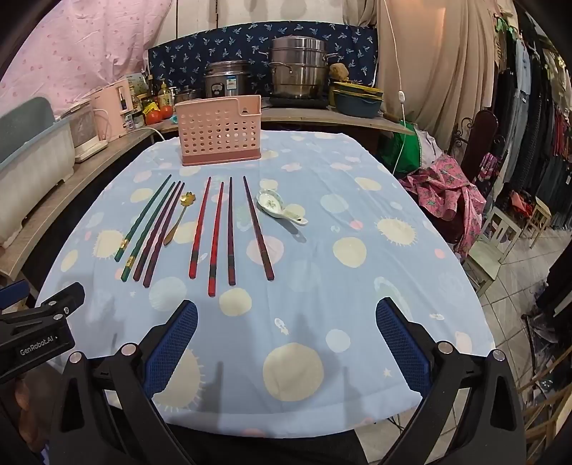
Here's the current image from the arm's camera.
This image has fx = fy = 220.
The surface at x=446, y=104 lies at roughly 90.5 cm from the camera.
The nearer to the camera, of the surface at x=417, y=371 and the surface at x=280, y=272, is the surface at x=417, y=371.
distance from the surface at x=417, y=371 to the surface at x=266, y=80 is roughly 147.8 cm
